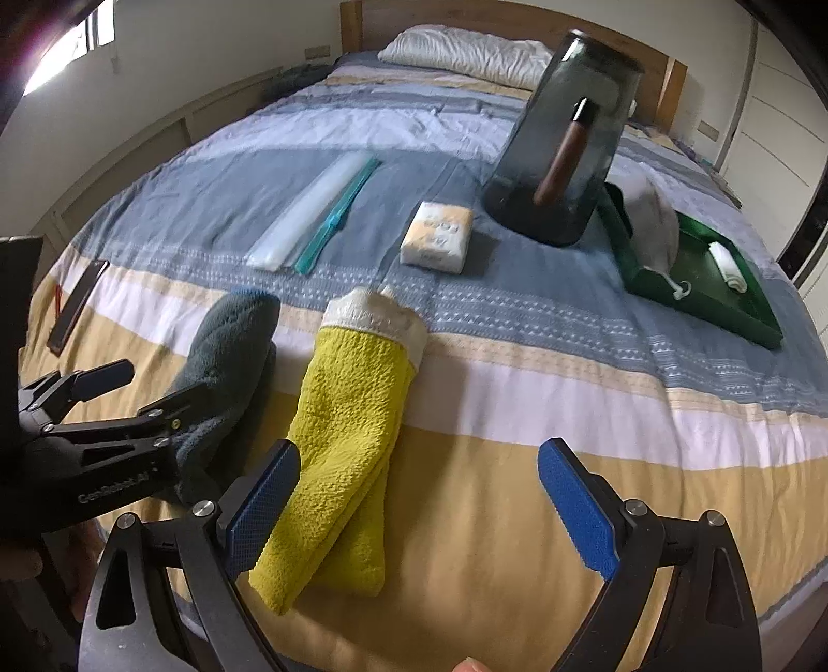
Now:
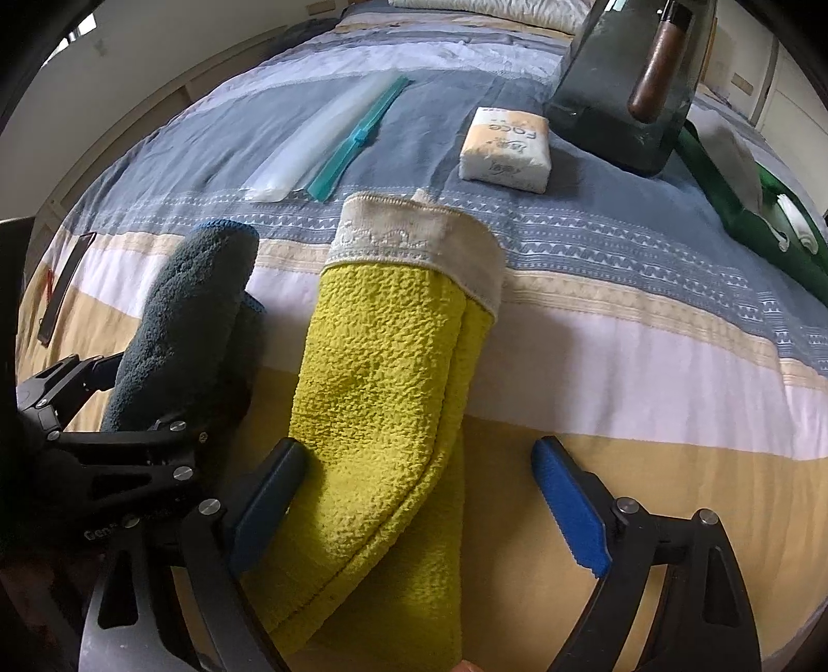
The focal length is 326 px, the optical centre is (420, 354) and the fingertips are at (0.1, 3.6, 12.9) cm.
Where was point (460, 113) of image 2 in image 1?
[412, 201]
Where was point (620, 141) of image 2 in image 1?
[540, 220]
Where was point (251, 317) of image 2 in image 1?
[271, 357]
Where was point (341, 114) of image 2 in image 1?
[322, 196]
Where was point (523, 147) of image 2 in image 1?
[445, 241]
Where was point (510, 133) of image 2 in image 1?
[438, 229]
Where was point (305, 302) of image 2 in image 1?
[292, 347]
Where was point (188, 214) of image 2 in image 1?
[200, 267]
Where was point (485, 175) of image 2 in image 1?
[417, 262]
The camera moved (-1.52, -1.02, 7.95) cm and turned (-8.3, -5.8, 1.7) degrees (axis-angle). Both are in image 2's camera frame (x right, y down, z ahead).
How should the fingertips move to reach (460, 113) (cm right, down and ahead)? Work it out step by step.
Match in image 1: (412, 201)
Lens distortion: too large to triangulate
Estimated depth ~ 20.5 cm
Right of the camera ~ 3.2 cm
Down from the camera ~ -19.3 cm
From the fingertips = (right, down, depth) - fingertips = (3.2, -19.3, 20.5) - (0.1, 3.6, 12.9) = (3.1, -22.9, 7.6) cm
If I closed now, would that point be between the fingertips? no
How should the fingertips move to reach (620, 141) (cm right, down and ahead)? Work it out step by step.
Match in image 1: (540, 220)
Lens distortion: too large to triangulate
Estimated depth ~ 16.5 cm
Right of the camera ~ 14.7 cm
Down from the camera ~ -15.7 cm
From the fingertips = (right, down, depth) - fingertips = (14.7, -15.7, 16.5) - (0.1, 3.6, 12.9) = (14.6, -19.3, 3.6) cm
If I closed now, would that point be between the fingertips? no
